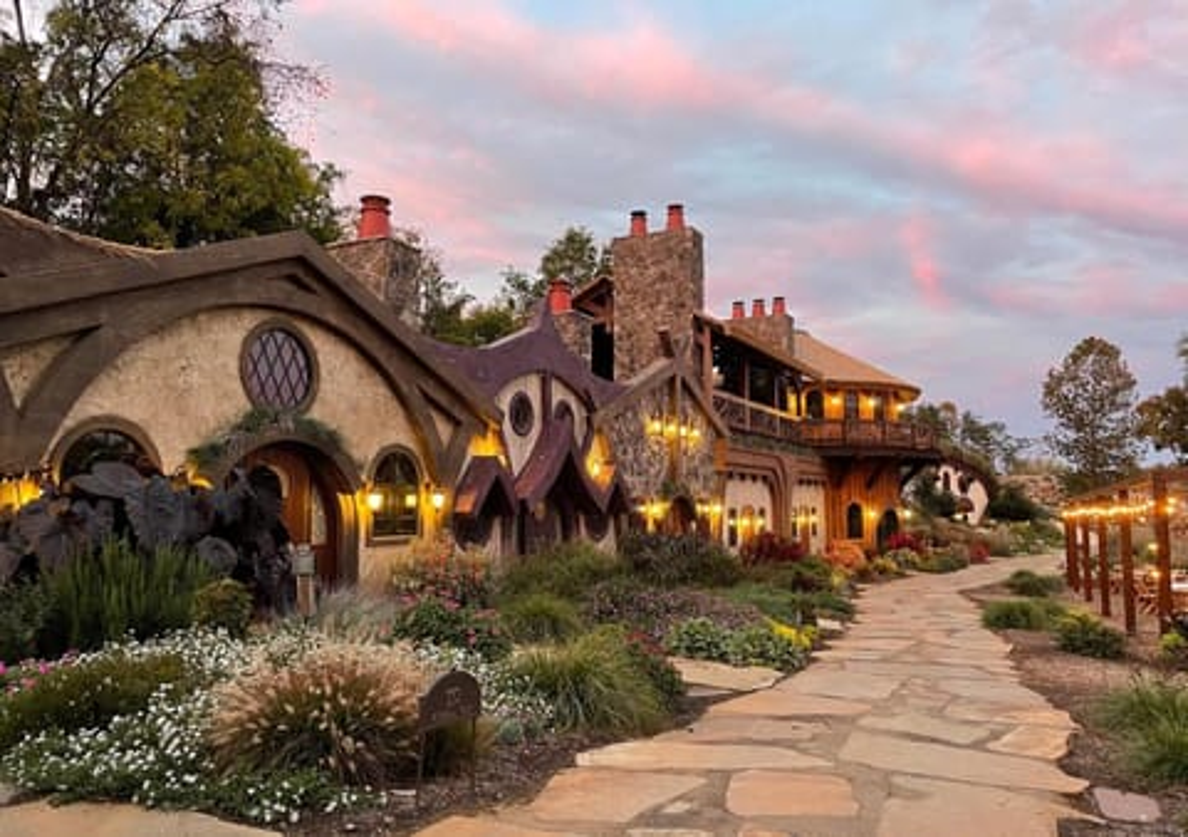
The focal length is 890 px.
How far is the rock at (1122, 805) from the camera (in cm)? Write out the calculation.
Opposite edges: (1092, 800), (1161, 813)
Actual size ≈ 41.2 cm
Apparent size = sqrt((1161 - 1092)^2 + (813 - 800)^2) = 70 px
Depth = focal length * actual size / apparent size = 890 * 41.2 / 70 = 523.8 cm
